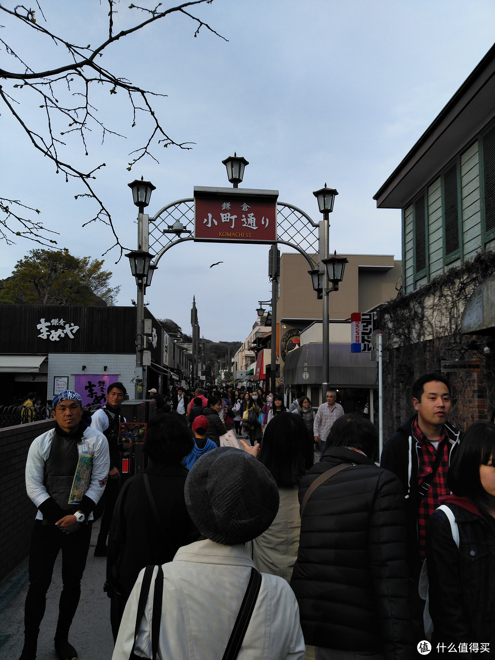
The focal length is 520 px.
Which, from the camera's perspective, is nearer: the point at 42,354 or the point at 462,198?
the point at 462,198

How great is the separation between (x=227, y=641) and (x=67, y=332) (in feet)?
84.6

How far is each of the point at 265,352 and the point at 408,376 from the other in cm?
2854

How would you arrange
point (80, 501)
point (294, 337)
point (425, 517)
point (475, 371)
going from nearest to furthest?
1. point (425, 517)
2. point (80, 501)
3. point (475, 371)
4. point (294, 337)

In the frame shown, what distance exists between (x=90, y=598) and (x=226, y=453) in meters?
3.95

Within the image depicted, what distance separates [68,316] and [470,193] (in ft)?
69.8

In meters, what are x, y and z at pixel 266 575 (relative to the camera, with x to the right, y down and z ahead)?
(0.06, 0.79, 1.67)

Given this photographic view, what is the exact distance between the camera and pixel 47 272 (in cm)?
3566

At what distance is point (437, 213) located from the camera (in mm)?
10820

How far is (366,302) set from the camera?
34.5 meters

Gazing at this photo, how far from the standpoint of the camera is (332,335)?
72.6 feet

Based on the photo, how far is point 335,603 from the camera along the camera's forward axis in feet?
7.57

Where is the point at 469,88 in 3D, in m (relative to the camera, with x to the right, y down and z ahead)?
(3.43, -3.74, 7.97)

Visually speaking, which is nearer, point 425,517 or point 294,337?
point 425,517

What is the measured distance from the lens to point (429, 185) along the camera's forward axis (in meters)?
11.2

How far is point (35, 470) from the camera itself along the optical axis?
3.74 metres

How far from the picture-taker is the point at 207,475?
1712mm

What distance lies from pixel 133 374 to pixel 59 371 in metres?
3.56

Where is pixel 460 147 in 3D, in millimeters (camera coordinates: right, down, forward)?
(3939, -3364, 9516)

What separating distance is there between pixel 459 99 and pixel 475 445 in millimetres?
7779

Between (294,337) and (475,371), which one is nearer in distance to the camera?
(475,371)

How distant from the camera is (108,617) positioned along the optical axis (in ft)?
14.5

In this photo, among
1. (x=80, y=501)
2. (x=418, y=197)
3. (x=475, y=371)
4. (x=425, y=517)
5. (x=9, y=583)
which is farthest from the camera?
(x=418, y=197)
